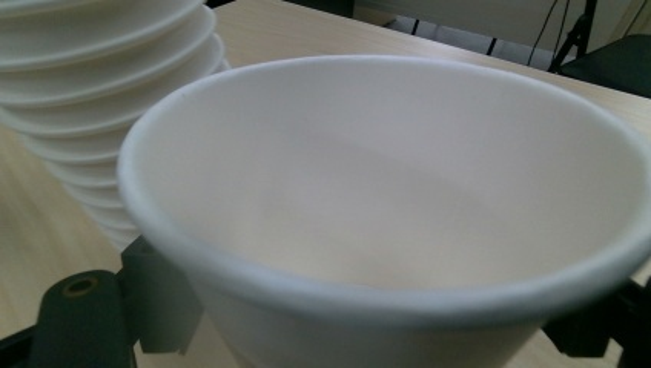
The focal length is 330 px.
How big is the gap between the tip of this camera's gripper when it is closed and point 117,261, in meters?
0.19

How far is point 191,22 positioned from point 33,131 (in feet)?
0.21

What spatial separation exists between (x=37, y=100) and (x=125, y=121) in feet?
0.08

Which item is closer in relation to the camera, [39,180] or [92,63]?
[92,63]

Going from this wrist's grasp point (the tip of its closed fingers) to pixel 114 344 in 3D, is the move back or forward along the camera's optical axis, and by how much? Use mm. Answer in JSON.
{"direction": "back", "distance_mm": 63}

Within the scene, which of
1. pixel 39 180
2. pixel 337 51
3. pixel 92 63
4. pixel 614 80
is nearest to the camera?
pixel 92 63

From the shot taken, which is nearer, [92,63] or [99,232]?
[92,63]

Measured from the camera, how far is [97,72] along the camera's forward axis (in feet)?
0.33

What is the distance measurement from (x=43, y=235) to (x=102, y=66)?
210mm

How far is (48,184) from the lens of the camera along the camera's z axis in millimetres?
278

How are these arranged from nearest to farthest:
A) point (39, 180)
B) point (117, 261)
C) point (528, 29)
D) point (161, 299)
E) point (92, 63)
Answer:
point (161, 299) → point (92, 63) → point (117, 261) → point (39, 180) → point (528, 29)

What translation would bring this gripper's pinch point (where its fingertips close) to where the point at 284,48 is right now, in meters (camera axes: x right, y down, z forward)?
(-0.062, -0.186, 0.329)

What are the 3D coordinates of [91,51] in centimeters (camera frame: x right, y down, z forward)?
(-6.7, -3.8, 9.5)

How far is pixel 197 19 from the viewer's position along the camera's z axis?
120 mm

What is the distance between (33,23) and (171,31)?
0.114ft

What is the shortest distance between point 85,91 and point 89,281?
2.69 inches

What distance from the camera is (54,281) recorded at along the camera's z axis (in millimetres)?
215

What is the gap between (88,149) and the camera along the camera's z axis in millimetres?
117

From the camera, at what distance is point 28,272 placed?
220 mm

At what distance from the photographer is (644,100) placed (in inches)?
12.99

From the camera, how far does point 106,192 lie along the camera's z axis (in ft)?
0.43

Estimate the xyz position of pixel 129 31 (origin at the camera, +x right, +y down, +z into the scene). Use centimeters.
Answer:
(-5.8, -4.6, 9.9)

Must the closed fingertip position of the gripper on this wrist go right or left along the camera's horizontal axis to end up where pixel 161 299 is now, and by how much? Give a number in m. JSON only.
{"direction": "left", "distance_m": 0.041}

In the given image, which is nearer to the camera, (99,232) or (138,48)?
(138,48)

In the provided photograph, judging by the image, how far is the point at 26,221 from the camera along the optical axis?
251mm

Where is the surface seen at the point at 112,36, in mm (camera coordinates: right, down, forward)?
(-62, -43, 97)
